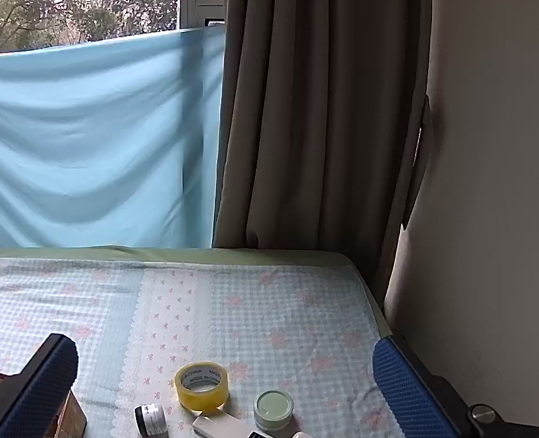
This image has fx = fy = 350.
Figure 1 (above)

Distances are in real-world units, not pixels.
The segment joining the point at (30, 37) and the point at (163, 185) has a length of 66.4 cm.
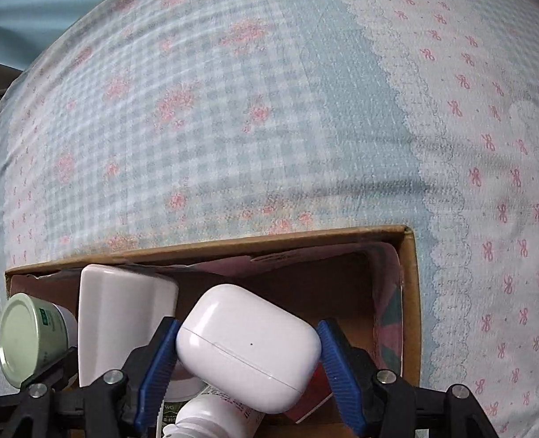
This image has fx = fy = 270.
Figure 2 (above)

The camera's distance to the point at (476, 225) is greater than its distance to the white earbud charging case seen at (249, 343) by 7.3 cm.
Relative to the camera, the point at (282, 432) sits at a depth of 16.3 cm.
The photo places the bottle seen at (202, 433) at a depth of 10.3 cm.
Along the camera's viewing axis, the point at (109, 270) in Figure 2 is 12.2 cm out.
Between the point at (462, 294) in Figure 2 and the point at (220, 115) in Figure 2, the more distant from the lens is the point at (220, 115) in Figure 2.
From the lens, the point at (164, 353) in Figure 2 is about 8.6 cm away.
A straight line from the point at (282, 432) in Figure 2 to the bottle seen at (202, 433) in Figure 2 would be 9.4 cm long.
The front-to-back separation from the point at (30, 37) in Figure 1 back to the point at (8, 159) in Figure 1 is 13.3 cm.
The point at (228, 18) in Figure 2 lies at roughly 24.7 cm from the camera.
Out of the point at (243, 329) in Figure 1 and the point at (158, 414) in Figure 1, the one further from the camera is the point at (243, 329) in Figure 1.
